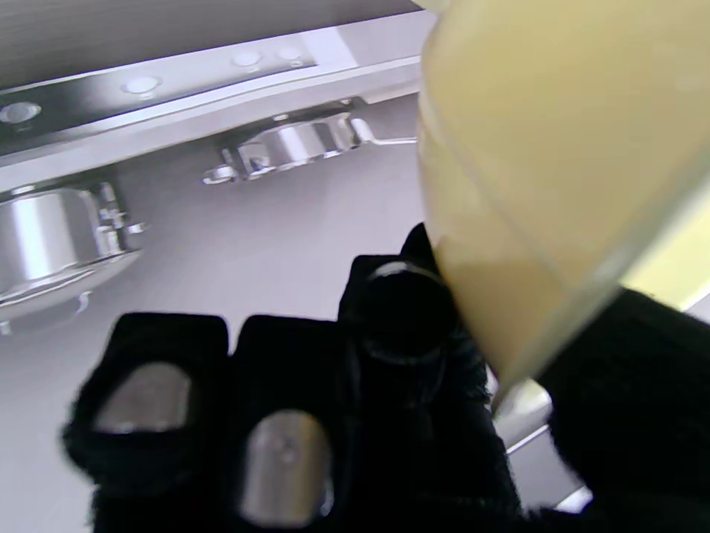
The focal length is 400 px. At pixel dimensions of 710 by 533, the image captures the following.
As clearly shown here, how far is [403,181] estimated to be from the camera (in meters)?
0.381

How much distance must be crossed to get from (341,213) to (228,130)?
128 mm

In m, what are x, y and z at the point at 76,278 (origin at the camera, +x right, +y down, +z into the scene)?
(-0.215, 0.009, 0.297)

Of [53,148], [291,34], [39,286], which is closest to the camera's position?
[39,286]

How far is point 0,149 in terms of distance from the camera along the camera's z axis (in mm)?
311

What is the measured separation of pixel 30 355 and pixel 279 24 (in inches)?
14.21

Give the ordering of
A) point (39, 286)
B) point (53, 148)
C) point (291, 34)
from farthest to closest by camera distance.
point (291, 34), point (53, 148), point (39, 286)

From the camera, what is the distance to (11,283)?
28.7cm

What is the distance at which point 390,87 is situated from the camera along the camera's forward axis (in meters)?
0.413

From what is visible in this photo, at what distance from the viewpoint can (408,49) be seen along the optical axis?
17.09 inches

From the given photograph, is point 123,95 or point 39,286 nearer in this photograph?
point 39,286

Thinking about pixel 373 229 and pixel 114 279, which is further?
pixel 373 229

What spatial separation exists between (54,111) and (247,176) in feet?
0.577

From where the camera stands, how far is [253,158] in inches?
14.01

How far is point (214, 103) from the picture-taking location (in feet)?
1.197

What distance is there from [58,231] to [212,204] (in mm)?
122

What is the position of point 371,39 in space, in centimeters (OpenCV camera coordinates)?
(1.7, -24.1, 42.8)

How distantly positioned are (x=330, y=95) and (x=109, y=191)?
0.221 m

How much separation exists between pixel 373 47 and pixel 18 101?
0.336 meters

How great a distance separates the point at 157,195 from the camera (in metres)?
0.330

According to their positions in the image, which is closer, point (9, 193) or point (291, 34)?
point (9, 193)

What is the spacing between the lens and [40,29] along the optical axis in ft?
0.933

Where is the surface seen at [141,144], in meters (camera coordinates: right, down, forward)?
(-0.185, -0.105, 0.336)
